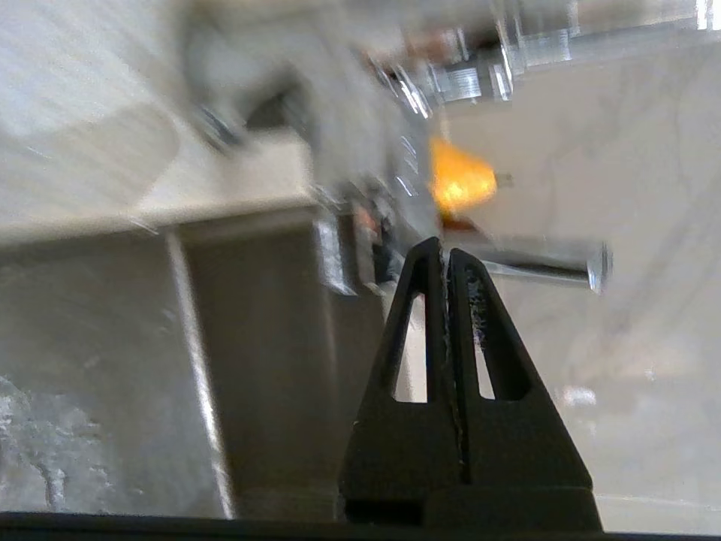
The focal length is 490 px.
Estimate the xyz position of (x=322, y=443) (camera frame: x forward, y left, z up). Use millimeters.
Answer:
(495, 38, -176)

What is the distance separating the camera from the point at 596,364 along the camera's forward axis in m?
0.536

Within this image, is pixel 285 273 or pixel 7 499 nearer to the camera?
pixel 7 499

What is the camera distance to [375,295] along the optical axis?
469 millimetres

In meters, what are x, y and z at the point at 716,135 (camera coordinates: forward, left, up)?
(0.476, -0.367, 0.139)

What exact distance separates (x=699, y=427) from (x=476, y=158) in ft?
1.280

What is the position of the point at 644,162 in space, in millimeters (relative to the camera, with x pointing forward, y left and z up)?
(497, -302, 115)

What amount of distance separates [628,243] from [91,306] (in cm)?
51.5

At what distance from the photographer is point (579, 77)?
50.5 centimetres

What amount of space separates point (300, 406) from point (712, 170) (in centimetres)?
49.0

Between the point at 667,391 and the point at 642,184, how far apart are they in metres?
0.232

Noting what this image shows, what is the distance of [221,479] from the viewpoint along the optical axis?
51.4cm

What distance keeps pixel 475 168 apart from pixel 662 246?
222mm

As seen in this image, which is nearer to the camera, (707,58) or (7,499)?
(7,499)

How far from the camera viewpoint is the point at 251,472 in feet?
1.694

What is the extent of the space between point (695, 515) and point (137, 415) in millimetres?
600

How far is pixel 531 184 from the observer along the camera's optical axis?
53.0cm

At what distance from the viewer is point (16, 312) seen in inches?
13.27

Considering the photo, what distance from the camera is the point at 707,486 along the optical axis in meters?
0.516

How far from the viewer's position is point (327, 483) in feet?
1.649
